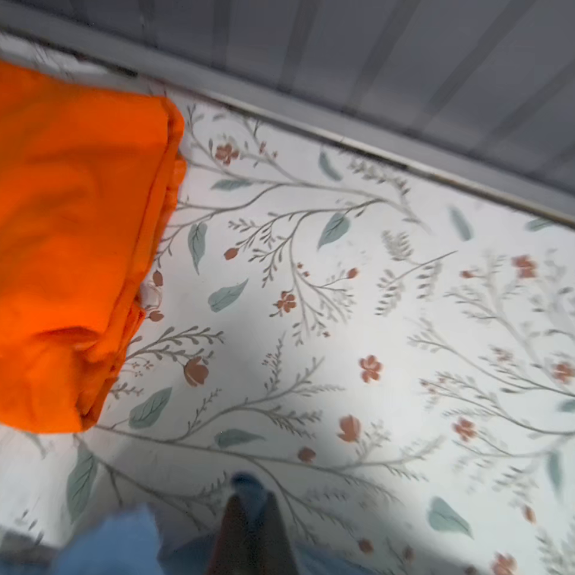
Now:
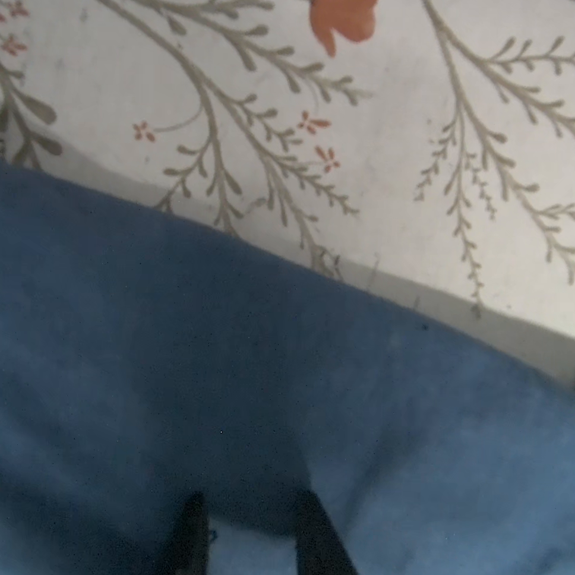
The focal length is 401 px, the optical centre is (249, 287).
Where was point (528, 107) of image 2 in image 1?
[320, 513]
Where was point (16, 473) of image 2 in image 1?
out of view
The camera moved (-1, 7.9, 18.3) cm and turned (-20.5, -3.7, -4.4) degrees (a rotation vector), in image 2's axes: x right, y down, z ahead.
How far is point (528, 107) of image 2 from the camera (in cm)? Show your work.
Same point in image 1: (320, 513)
Lens distortion: small, but non-square pixels can throw off triangulation
Estimated depth ≈ 9.2 cm
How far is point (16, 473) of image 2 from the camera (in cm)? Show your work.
Same point in image 1: out of view, so can't triangulate
Estimated depth ≈ 8.6 cm
